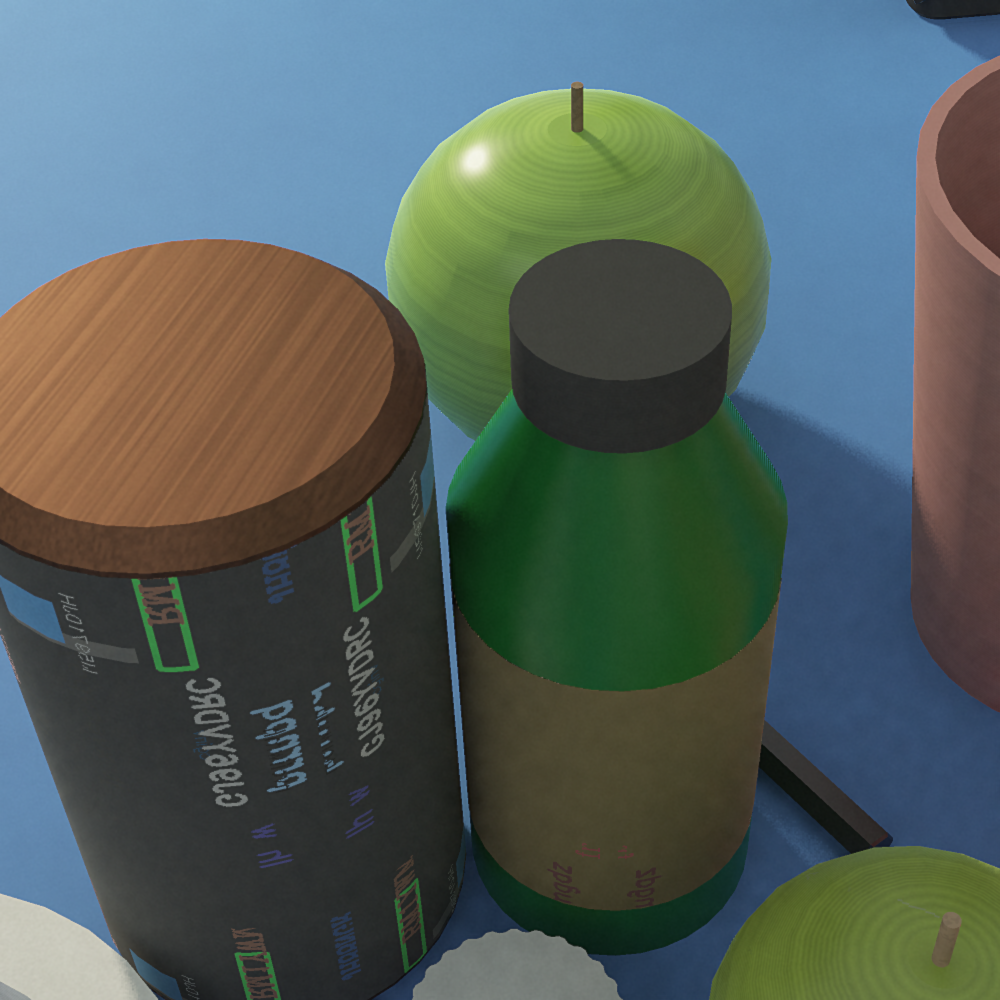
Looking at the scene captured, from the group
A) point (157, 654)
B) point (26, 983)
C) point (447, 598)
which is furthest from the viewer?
point (447, 598)

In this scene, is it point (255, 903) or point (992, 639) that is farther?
point (992, 639)

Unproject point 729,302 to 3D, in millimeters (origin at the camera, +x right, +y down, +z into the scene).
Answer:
(31, -27, 233)

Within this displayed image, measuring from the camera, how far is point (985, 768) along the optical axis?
32.9 centimetres

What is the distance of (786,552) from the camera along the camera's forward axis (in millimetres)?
370

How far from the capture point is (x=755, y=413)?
401mm

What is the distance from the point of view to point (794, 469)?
0.387 metres

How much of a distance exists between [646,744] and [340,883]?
52 mm

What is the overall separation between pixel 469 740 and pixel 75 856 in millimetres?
86

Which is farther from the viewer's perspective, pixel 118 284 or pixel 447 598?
pixel 447 598

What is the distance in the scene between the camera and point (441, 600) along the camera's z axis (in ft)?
0.851

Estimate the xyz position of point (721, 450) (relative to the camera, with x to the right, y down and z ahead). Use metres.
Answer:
(0.031, -0.007, 0.241)

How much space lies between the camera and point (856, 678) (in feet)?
1.132

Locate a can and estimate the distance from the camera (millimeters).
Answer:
(234, 614), 218 millimeters

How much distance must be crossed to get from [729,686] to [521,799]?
0.138ft

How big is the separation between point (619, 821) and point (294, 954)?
0.184ft

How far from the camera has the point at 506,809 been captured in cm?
28.5

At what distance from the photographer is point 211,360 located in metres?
0.232
